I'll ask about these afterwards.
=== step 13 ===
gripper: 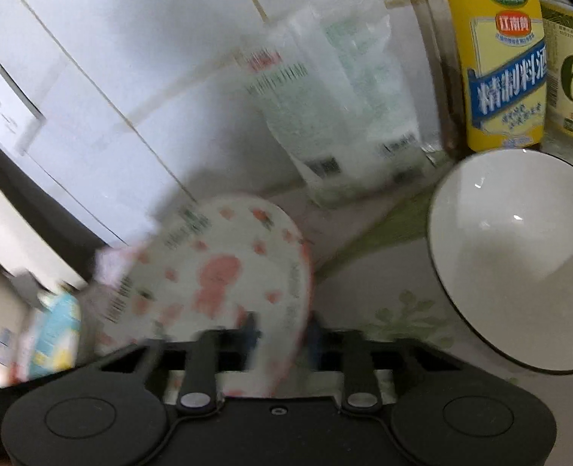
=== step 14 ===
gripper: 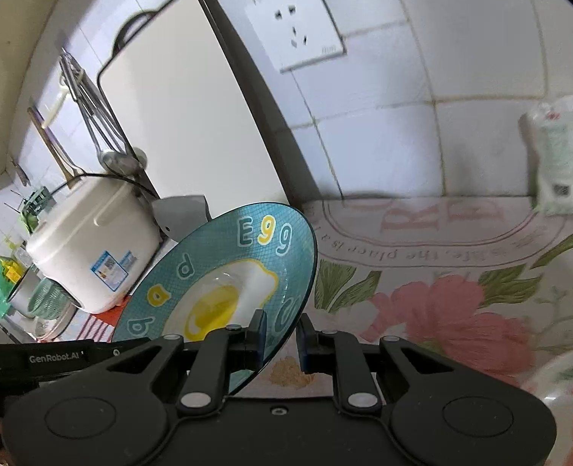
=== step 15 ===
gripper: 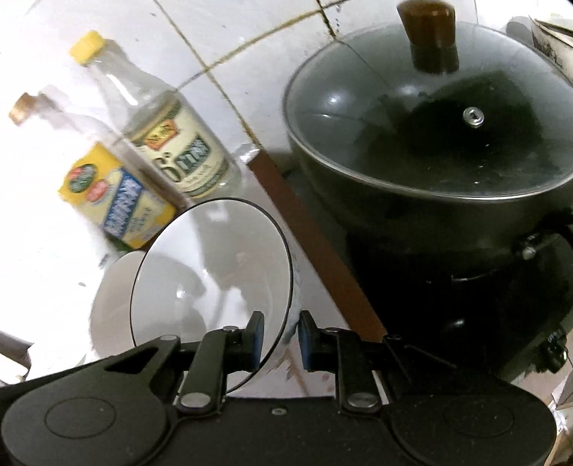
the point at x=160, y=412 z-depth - 4.6 cm
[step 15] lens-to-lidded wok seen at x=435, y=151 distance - 12.3 cm
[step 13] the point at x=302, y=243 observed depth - 16.2 cm
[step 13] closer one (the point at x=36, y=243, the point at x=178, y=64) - the point at x=178, y=64
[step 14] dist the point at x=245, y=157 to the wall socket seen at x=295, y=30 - 17.8 cm
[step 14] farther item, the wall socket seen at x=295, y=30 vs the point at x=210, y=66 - the point at x=210, y=66
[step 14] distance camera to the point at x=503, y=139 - 24.7 cm
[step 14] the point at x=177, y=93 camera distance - 33.3 cm
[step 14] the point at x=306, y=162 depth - 39.4 cm
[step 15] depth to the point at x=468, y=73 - 12.9 cm
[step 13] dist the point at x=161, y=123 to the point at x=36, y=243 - 26.5 cm
